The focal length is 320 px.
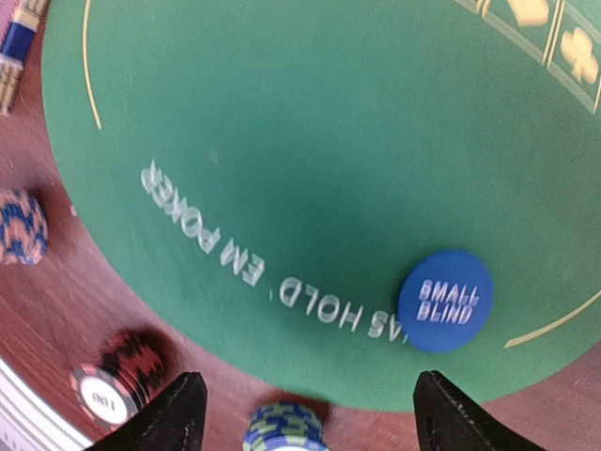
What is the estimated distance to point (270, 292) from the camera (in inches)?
5.38

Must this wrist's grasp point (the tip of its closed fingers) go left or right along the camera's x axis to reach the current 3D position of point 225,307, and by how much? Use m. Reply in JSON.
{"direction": "left", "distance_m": 0.038}

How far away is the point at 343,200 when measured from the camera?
0.132 metres

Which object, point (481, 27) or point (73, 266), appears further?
point (73, 266)

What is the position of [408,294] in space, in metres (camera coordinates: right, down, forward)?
(0.045, 0.031, 0.133)

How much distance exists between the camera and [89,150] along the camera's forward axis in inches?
5.22

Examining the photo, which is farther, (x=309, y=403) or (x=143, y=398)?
(x=309, y=403)

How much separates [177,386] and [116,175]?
0.103 meters

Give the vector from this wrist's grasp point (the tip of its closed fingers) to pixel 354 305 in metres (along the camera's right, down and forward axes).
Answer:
(0.020, -0.018, 0.044)

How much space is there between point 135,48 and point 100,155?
0.056 m

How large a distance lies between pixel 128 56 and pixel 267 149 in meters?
0.089

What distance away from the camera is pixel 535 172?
0.420 feet

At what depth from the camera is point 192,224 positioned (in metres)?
0.135

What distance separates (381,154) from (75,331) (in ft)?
0.626

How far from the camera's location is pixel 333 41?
0.410 feet

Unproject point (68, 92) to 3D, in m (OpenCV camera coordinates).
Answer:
(-0.129, -0.071, 0.130)

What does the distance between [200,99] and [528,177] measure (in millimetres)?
159

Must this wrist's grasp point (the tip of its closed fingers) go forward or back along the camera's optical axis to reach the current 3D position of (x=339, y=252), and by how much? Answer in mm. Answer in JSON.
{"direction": "forward", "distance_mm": 42}

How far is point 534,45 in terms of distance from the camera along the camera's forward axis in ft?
0.396

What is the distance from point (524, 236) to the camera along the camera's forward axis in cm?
13.1

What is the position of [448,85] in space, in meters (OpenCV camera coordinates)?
(0.065, -0.062, 0.125)

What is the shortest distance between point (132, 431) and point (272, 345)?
0.285ft

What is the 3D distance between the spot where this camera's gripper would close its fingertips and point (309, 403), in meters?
0.065

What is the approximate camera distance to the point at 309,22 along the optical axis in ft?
0.407
